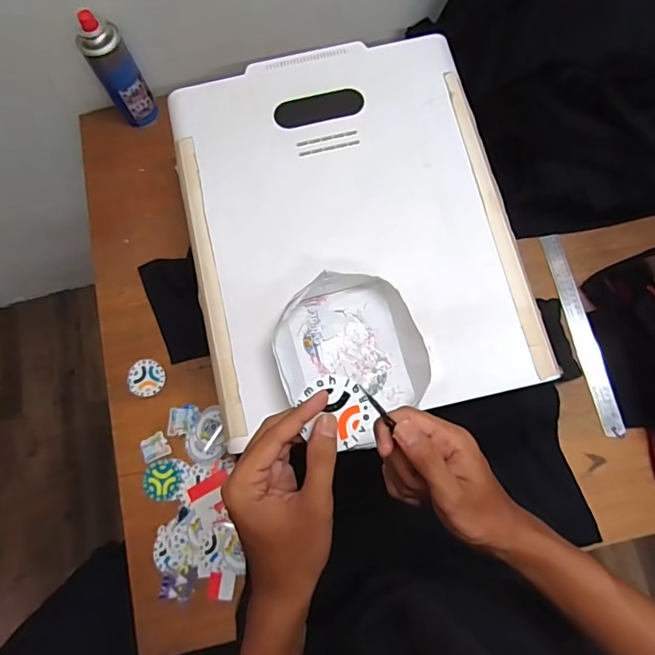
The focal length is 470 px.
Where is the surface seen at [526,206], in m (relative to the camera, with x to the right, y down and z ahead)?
(0.312, -0.189, 0.734)

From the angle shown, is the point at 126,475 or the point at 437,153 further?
the point at 126,475

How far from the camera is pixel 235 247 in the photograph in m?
0.60

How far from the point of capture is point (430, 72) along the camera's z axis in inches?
25.26

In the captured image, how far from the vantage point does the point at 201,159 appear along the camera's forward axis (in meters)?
0.63

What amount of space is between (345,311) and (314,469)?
269 millimetres

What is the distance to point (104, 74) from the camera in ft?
2.46

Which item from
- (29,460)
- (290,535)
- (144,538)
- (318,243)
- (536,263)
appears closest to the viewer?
(290,535)

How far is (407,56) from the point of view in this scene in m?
0.64

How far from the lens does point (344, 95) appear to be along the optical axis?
64.5cm

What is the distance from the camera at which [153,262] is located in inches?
30.62

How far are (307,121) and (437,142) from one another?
0.580 ft

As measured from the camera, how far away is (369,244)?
0.59 m

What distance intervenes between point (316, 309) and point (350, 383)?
23.2 centimetres

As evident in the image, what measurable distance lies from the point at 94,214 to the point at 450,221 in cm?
59.7

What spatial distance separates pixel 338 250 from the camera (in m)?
0.59

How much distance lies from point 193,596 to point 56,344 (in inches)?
49.43

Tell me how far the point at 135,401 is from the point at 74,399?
0.98m

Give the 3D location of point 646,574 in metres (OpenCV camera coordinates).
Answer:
(0.923, 0.713, 1.357)

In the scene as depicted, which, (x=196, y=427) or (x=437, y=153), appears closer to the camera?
(x=437, y=153)

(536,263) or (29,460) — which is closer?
(536,263)

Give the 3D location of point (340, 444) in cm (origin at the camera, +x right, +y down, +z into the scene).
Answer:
(1.0, 8.8, 35.2)

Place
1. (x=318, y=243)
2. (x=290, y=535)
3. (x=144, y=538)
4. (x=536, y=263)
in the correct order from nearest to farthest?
(x=290, y=535) → (x=318, y=243) → (x=144, y=538) → (x=536, y=263)
